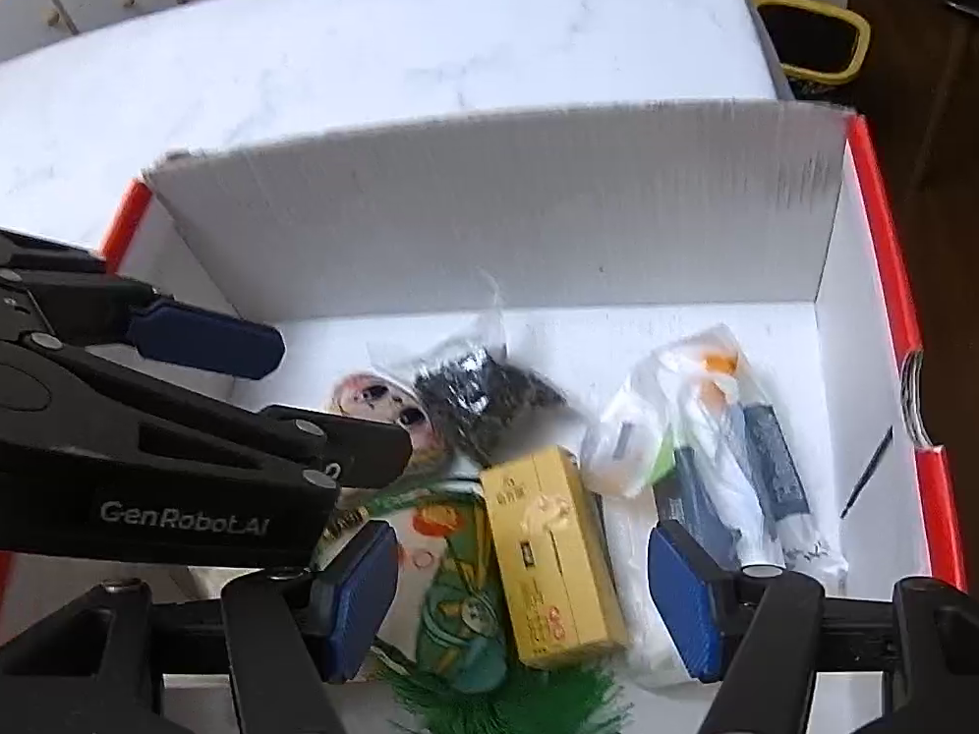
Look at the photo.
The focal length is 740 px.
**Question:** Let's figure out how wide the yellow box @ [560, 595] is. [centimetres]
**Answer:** 3.7 centimetres

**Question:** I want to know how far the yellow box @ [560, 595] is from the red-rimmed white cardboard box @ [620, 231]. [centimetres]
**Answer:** 14.0 centimetres

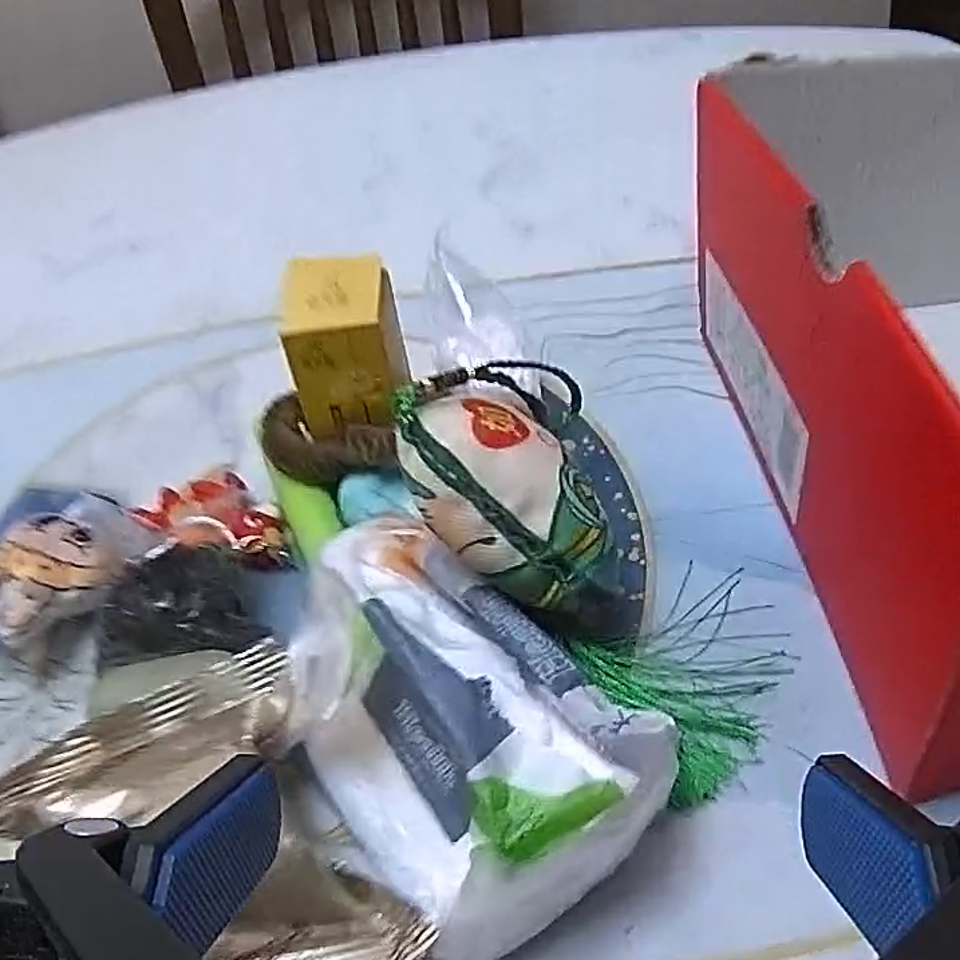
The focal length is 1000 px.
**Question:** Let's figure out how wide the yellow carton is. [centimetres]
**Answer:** 3.5 centimetres

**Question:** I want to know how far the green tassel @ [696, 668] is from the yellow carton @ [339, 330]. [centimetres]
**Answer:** 14.3 centimetres

